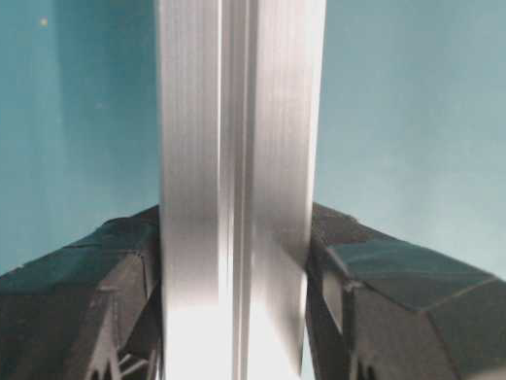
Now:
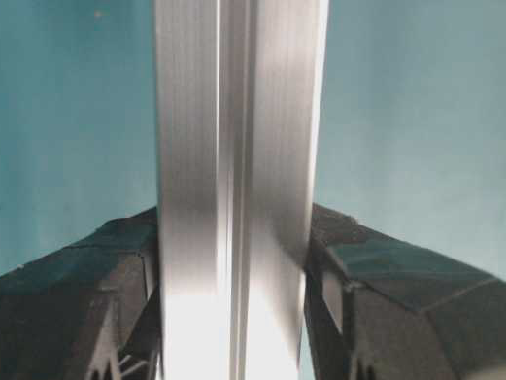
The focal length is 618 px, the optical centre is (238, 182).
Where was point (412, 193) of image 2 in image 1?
[452, 244]
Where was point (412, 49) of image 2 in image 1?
[454, 57]
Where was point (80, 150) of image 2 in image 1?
[21, 191]
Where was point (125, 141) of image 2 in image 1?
[80, 180]
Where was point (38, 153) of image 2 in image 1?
out of view
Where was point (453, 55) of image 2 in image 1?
out of view
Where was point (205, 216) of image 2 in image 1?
moved
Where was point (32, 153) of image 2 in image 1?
out of view
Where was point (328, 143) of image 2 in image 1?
[344, 180]
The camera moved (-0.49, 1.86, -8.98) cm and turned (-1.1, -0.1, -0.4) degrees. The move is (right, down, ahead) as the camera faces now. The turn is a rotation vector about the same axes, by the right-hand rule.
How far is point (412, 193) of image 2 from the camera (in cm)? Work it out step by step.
Same point in image 1: (452, 244)
Lens distortion: small
Without the rotation = (452, 244) rotated by (1.1, 0.1, 0.4) degrees = (452, 234)
Shift in y = 234 − 193 = 41 px
Pixels from centre = 234 − 182 = 52 px
Depth = (focal length × move down − pixels from centre × move ahead) ÷ shift = (618 × 1.86 − 52 × (-8.98)) ÷ 41 = (1149.48 − (-466.96)) ÷ 41 = 1616.44 ÷ 41 = 39.4 cm
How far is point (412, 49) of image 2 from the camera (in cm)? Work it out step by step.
Same point in image 1: (454, 57)
Lens distortion: small
Without the rotation = (454, 57) rotated by (1.1, 0.1, 0.4) degrees = (457, 46)
Shift in x = 457 − 412 = 45 px
Pixels from centre = 457 − 238 = 219 px
Depth = (focal length × move right − pixels from centre × move ahead) ÷ shift = (618 × (-0.49) − 219 × (-8.98)) ÷ 45 = (-302.82 − (-1966.62)) ÷ 45 = 1663.8 ÷ 45 = 37.0 cm
